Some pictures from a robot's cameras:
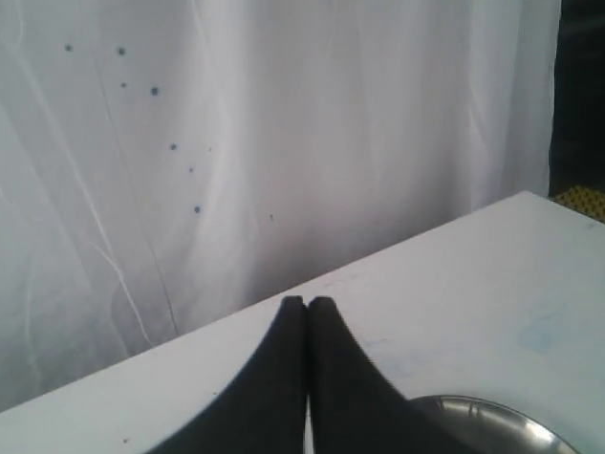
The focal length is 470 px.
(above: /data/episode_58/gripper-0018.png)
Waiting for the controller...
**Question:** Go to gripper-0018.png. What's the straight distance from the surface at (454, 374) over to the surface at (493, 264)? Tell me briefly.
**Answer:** Around 257 millimetres, point to point.

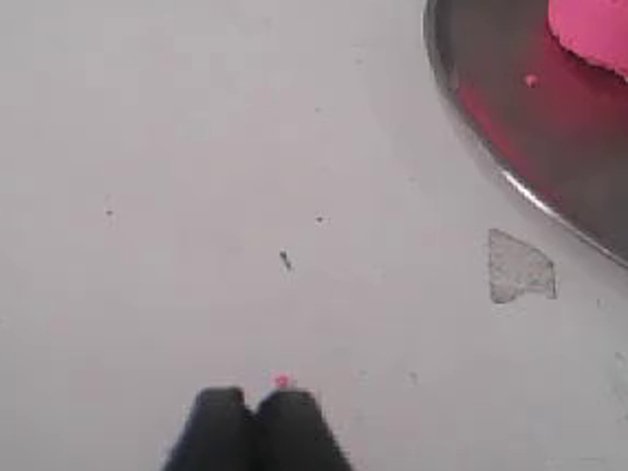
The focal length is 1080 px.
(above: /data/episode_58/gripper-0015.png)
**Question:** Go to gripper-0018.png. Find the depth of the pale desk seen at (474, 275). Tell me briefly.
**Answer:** 766 millimetres from the camera.

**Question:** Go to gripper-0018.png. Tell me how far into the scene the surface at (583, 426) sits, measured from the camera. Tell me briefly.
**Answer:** Depth: 522 millimetres.

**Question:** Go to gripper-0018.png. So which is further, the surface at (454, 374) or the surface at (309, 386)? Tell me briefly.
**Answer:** The surface at (454, 374), I'd say.

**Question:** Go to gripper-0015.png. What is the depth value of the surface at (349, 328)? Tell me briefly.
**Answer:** Depth: 310 millimetres.

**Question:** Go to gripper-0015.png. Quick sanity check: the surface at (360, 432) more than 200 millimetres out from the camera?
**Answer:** Yes

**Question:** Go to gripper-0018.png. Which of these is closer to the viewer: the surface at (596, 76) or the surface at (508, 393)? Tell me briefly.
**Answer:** Going with the surface at (508, 393).

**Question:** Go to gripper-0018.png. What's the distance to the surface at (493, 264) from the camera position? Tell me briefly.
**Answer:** It's about 788 millimetres away.

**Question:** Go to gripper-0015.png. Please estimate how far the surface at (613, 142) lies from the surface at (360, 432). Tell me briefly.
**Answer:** Close to 165 millimetres.

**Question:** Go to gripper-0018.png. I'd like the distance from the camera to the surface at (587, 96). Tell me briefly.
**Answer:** About 1060 millimetres.

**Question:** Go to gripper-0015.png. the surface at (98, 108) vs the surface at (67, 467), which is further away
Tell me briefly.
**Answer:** The farther one is the surface at (98, 108).

